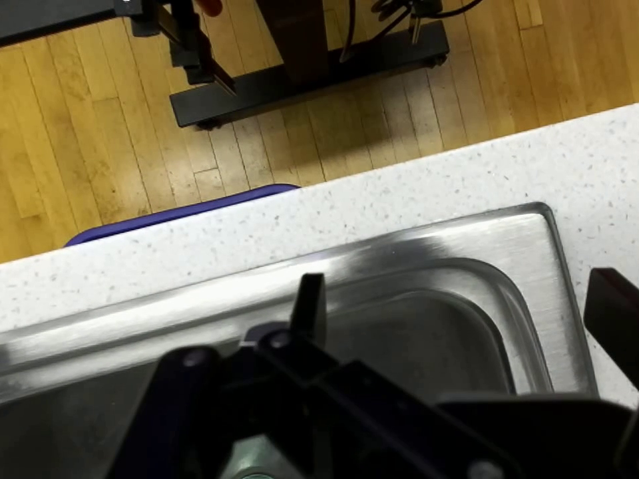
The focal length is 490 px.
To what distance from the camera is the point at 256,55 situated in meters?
1.116

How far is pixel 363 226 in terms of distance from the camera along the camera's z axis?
0.958 feet

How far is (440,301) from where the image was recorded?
29.8 cm

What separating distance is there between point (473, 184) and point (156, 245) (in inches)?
7.63

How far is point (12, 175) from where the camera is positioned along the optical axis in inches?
46.60

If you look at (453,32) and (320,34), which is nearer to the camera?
(320,34)

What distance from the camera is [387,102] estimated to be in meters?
1.121

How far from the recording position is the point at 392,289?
29.5cm

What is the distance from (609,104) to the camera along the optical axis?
109.4cm

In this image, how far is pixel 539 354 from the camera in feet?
0.952

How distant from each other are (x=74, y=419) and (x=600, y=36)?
4.115ft

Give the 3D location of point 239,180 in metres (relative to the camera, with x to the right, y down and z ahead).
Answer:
(-0.185, -0.138, 1.158)

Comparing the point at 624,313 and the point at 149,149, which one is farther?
the point at 149,149

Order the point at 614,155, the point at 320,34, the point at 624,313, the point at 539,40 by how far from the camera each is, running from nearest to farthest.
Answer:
the point at 624,313 < the point at 614,155 < the point at 320,34 < the point at 539,40

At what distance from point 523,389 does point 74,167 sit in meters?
1.143

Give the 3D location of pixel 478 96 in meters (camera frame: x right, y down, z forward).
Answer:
(0.374, -0.335, 1.108)

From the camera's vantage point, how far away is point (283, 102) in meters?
1.091

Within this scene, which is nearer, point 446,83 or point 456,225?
point 456,225

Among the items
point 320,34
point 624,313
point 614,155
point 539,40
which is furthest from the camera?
point 539,40

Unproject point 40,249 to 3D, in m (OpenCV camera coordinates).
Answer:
(-0.644, 0.024, 1.198)

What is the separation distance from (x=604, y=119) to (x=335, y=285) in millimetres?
190

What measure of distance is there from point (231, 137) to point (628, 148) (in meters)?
0.969

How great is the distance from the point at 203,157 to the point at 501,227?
3.176 ft
